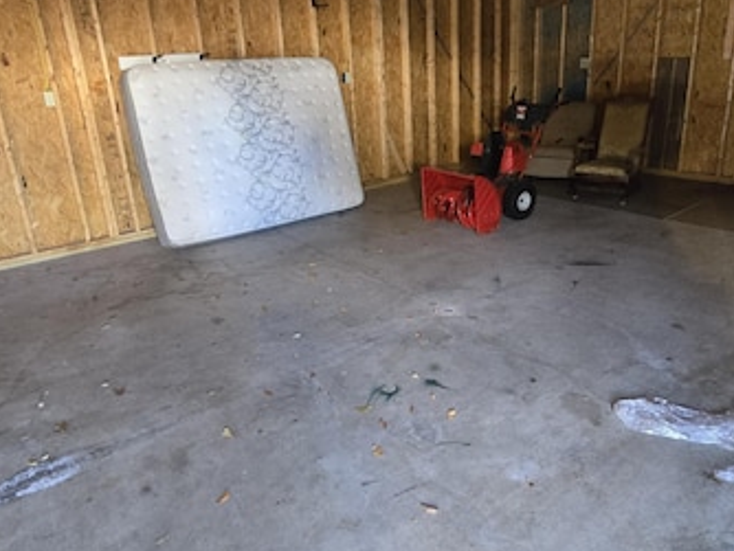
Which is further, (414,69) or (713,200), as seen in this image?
(414,69)

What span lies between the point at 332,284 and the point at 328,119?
87.0 inches

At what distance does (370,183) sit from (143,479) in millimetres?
4772

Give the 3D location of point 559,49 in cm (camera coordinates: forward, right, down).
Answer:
(697, 251, -294)

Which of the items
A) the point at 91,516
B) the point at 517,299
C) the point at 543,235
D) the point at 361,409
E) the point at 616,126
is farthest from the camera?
the point at 616,126

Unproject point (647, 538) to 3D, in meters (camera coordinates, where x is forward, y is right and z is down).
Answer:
(1.77, 0.89, 0.82)

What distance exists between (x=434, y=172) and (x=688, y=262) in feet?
7.45

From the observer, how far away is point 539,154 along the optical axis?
587 cm

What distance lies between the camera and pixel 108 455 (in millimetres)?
2365

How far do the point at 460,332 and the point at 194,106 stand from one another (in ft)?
10.0

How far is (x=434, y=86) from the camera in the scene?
6737 millimetres

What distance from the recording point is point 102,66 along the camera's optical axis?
472 cm

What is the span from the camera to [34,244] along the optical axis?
4781mm

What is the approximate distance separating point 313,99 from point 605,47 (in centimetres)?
374

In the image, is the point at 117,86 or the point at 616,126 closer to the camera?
the point at 117,86

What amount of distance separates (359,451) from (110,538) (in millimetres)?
889

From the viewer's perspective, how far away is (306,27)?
5.63 m

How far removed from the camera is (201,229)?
4807 millimetres

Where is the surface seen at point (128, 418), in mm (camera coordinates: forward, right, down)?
(2594, -1039, 619)

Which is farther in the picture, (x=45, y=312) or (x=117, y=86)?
(x=117, y=86)

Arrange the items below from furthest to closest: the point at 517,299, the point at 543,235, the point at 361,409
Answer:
1. the point at 543,235
2. the point at 517,299
3. the point at 361,409

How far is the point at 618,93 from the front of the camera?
6.45m

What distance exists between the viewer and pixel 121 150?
4.98 metres
